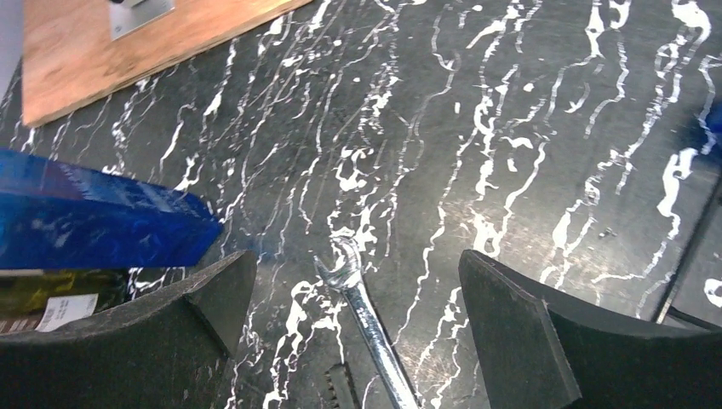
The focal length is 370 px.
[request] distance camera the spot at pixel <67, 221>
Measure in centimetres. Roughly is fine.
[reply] 25 cm
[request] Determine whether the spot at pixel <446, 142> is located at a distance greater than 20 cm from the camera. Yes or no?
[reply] Yes
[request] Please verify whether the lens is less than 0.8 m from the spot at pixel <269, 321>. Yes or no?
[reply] Yes
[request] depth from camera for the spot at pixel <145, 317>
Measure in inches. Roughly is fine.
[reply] 3 in
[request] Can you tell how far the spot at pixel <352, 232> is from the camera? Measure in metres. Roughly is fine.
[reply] 0.34 m
